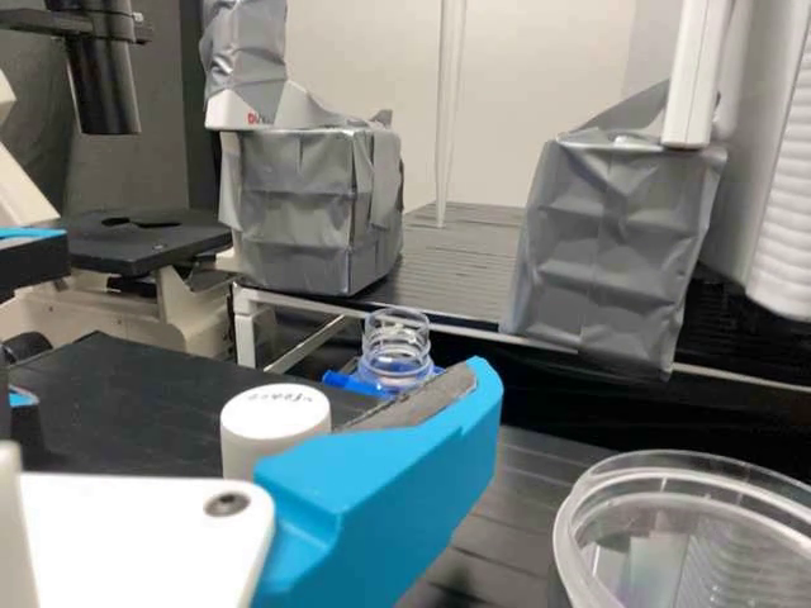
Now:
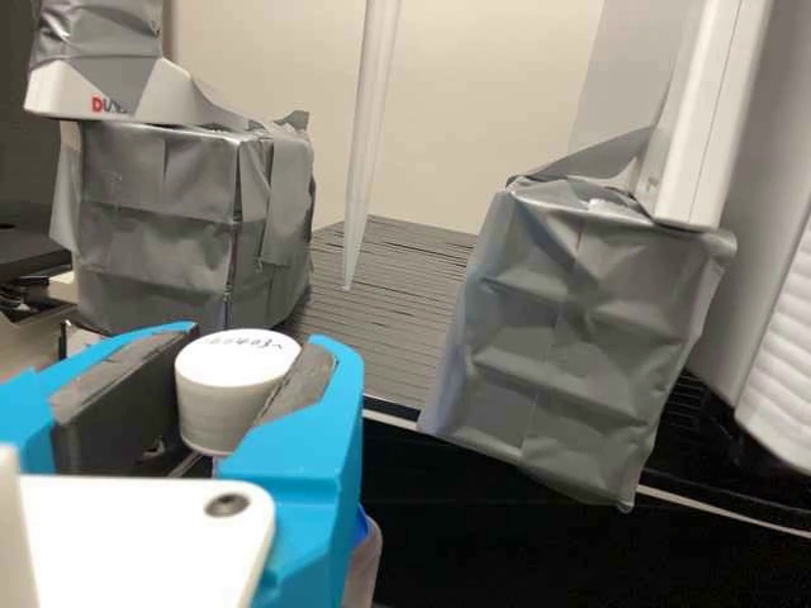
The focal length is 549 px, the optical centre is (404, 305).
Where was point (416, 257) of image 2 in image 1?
[487, 229]
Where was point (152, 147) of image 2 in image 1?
[291, 145]
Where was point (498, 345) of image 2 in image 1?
[556, 256]
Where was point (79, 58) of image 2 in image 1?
[239, 86]
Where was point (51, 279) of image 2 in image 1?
[217, 255]
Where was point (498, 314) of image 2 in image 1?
[554, 232]
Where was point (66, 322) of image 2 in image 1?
[233, 284]
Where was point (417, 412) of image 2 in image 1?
[496, 325]
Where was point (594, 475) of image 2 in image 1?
[639, 349]
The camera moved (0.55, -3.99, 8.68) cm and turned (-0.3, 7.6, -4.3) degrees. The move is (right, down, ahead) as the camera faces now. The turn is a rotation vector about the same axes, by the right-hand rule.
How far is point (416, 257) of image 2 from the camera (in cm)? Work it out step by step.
Match in image 1: (487, 229)
Lens distortion: small
Corrected for the turn = (487, 229) rotated by (0.3, -7.6, 4.3) degrees = (419, 231)
Parallax in y = 231 - 257 = -26 px
Pixels from centre = 231 - 305 = -74 px
Depth = (focal length * move down - pixels from centre * move ahead) / parallax = (549 * (-3.99) - (-74) * 8.68) / (-26) = (-2190.51 - (-642.32)) / (-26) = -1548.19 / (-26) = 59.5 cm
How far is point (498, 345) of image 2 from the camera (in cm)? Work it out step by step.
Match in image 1: (556, 256)
Lens distortion: small
Corrected for the turn = (556, 256) rotated by (0.3, -7.6, 4.3) degrees = (483, 263)
Parallax in y = 263 - 345 = -82 px
Pixels from centre = 263 - 305 = -42 px
Depth = (focal length * move down - pixels from centre * move ahead) / parallax = (549 * (-3.99) - (-42) * 8.68) / (-82) = (-2190.51 - (-364.56)) / (-82) = -1825.95 / (-82) = 22.3 cm
